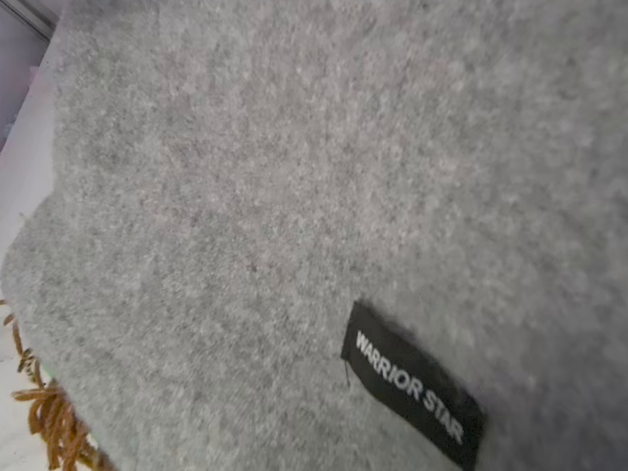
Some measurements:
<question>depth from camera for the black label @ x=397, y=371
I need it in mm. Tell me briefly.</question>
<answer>Measured from the camera, the black label @ x=397, y=371 is 125 mm away.</answer>
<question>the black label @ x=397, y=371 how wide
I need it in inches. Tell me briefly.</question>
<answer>Edge to edge, the black label @ x=397, y=371 spans 0.7 in.</answer>
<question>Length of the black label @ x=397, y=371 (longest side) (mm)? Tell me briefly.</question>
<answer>The length of the black label @ x=397, y=371 is about 46 mm.</answer>
